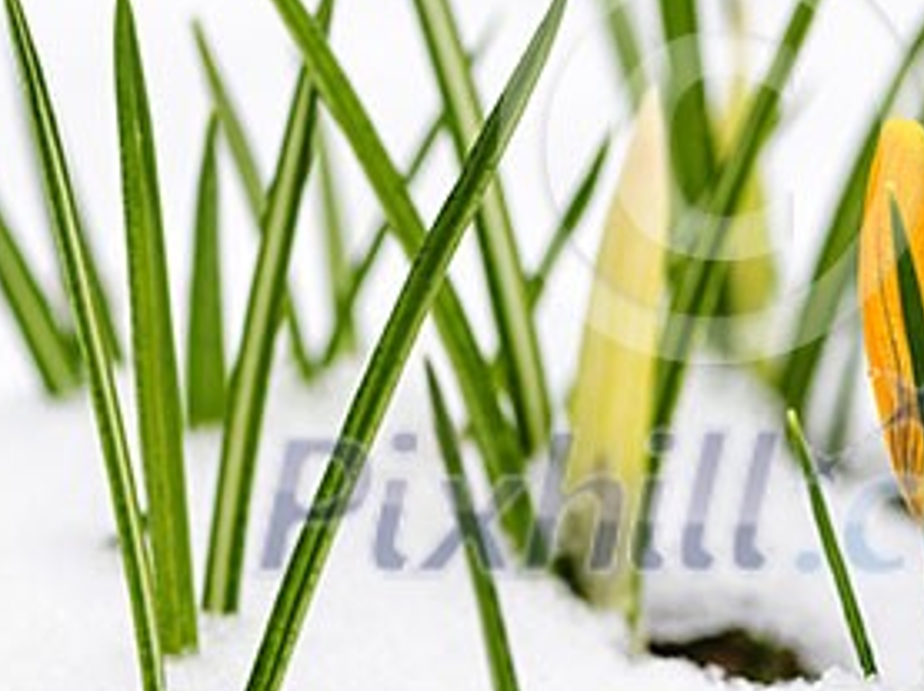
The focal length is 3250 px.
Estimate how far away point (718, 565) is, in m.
0.334
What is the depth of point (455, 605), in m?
0.307
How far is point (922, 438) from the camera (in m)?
0.266
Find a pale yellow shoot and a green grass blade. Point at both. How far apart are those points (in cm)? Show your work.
Pale yellow shoot: pixel (622, 372), depth ≈ 32.1 cm
Green grass blade: pixel (802, 21), depth ≈ 33.3 cm
Gap in the image plane ≈ 4.0 cm
Depth gap = 33.3 - 32.1 = 1.2 cm
Distance = sqrt(gap in the image plane^2 + depth gap^2) = sqrt(4.0^2 + 1.2^2) = 4.2 cm
